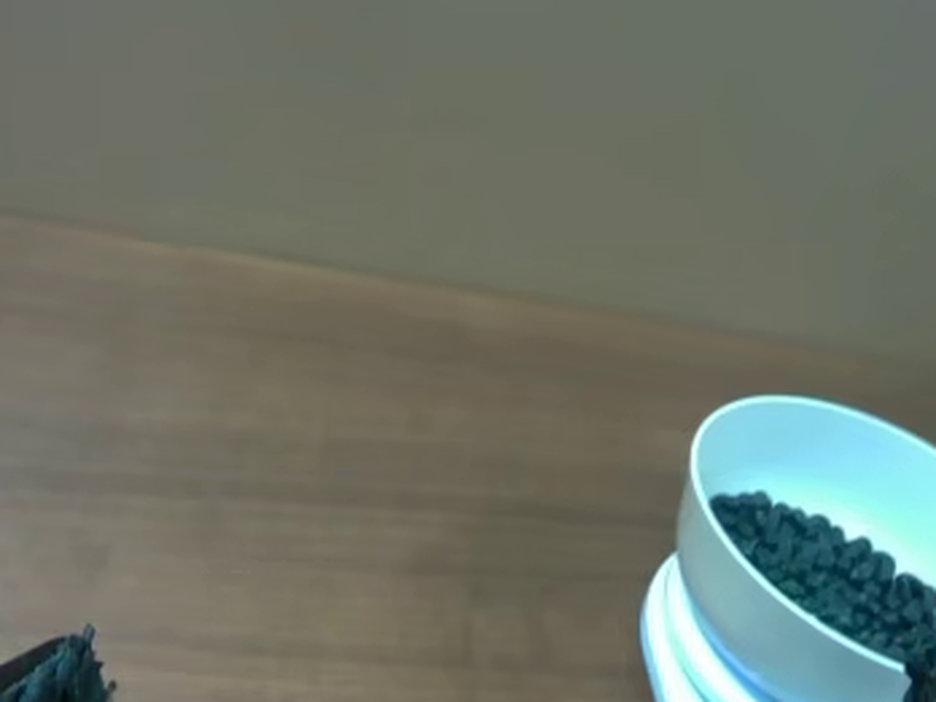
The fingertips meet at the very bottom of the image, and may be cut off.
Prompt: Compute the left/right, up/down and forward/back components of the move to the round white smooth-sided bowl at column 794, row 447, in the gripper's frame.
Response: 0.131m right, 0.150m down, 0.309m forward

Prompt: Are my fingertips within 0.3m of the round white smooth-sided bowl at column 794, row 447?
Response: no

